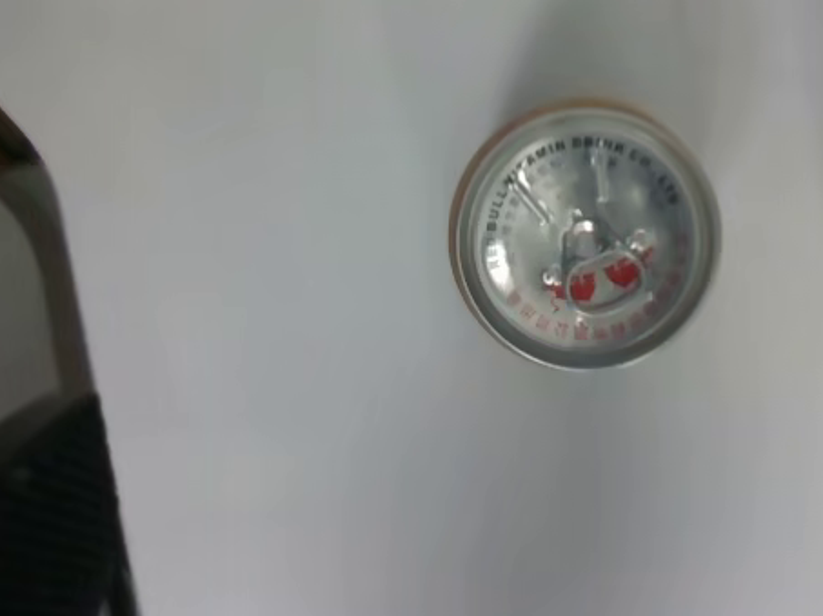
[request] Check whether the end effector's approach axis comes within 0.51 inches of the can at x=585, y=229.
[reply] No.
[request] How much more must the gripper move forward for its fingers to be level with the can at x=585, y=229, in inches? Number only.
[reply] 4.8
